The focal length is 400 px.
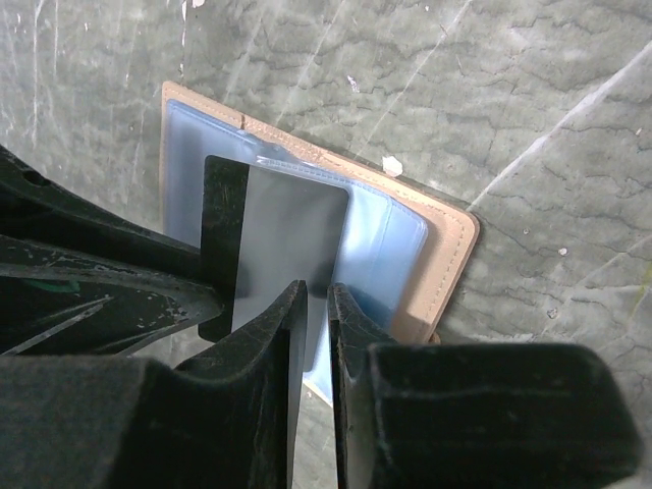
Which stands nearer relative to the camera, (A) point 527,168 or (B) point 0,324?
(A) point 527,168

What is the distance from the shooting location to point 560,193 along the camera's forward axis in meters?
0.102

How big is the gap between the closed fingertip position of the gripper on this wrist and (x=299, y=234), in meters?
0.022

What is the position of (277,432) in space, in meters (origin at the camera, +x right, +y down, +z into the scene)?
(-0.011, 0.036, 0.075)

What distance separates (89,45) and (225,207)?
0.537 ft

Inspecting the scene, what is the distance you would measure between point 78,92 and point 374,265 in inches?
9.13

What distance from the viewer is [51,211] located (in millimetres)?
145

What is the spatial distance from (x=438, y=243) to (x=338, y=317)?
4.1 cm

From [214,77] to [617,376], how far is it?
0.581 ft

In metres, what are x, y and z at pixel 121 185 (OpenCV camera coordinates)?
(-0.132, -0.035, 0.248)

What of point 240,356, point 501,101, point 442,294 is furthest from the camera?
point 442,294

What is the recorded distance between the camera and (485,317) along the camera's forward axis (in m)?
0.123

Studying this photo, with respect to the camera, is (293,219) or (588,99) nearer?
(588,99)

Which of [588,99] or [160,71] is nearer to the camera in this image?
[588,99]

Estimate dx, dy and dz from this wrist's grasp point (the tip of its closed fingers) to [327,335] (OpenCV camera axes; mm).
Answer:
(1, 22, 14)

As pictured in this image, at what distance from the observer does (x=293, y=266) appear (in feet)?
0.499

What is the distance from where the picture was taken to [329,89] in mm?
137

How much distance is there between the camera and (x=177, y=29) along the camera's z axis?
17.7 cm

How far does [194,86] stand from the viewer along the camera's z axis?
0.590 feet

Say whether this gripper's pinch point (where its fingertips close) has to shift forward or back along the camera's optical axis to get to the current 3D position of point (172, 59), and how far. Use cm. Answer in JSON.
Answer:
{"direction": "forward", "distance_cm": 3.5}

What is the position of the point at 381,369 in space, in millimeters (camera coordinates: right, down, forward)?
(4, 11, 34)

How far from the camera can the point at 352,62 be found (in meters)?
0.128

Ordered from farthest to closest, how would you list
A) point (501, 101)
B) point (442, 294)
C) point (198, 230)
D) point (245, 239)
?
point (198, 230)
point (245, 239)
point (442, 294)
point (501, 101)

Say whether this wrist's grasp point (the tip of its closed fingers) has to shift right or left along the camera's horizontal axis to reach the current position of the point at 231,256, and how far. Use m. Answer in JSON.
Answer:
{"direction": "left", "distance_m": 0.037}

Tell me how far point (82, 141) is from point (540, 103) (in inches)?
10.98

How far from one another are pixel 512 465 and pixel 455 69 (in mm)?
105

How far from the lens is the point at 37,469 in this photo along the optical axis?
2.9 cm
